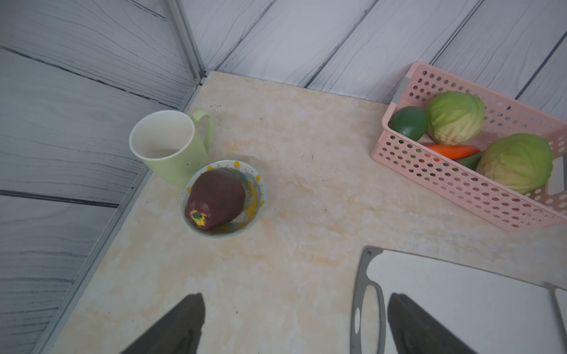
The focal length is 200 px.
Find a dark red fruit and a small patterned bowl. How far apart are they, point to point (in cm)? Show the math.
Dark red fruit: at (214, 199), depth ~ 25.7 cm
Small patterned bowl: at (260, 189), depth ~ 29.8 cm
Difference across the image ~ 5.5 cm
Depth difference = 29.8 - 25.7 = 4.1 cm
Total distance = sqrt(difference across the image**2 + depth difference**2) = sqrt(5.5**2 + 4.1**2) = 6.9 cm
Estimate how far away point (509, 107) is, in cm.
36.2
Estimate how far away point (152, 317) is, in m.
0.258
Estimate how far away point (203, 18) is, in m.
0.416
